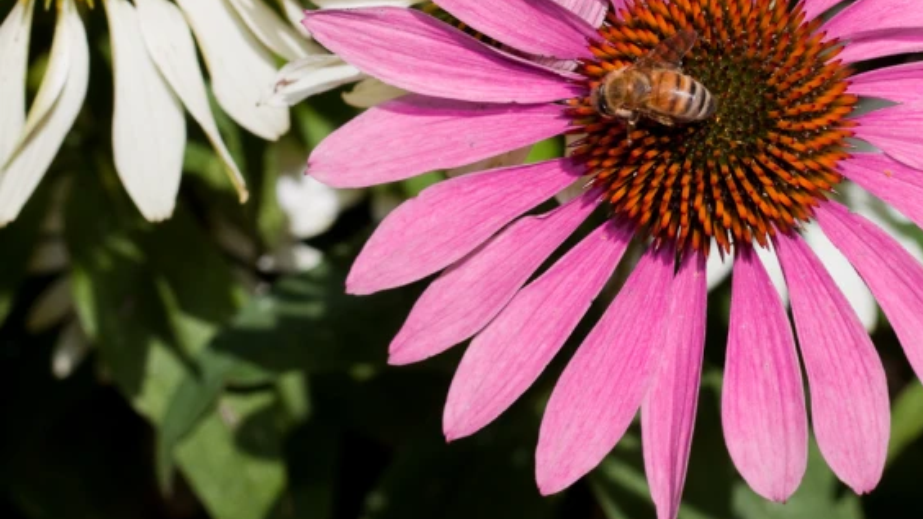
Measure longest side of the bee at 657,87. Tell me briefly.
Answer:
Measured end to end, the bee at 657,87 is approximately 0.4 inches.
